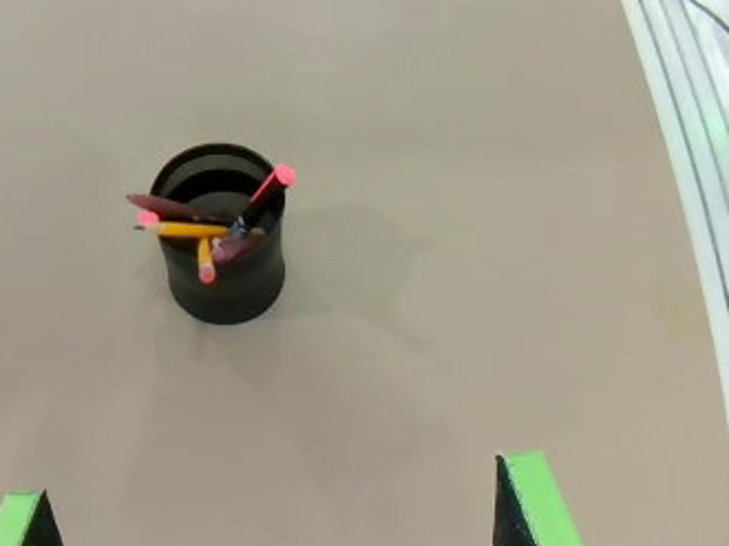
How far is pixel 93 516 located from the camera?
481mm

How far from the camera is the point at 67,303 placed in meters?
0.541

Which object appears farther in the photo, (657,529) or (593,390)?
(593,390)

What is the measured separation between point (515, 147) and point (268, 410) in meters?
0.285

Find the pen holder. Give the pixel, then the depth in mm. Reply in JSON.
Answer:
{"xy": [222, 237], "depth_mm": 463}

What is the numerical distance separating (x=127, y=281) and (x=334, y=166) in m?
0.178

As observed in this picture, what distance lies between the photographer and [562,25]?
2.270 feet

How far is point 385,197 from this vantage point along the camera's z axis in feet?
1.967

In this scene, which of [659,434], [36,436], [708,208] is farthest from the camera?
[708,208]

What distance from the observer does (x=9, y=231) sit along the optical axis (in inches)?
22.06

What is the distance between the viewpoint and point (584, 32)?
69.1 cm

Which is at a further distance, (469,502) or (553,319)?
(553,319)

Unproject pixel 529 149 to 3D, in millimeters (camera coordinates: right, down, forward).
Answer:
(133, -98, 629)

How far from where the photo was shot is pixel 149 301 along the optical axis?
547 millimetres

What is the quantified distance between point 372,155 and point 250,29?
0.162 meters

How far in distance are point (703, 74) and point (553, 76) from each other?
0.313m

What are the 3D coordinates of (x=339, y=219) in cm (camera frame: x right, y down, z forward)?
(-1.8, -3.9, 58.8)

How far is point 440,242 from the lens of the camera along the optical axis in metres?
0.588
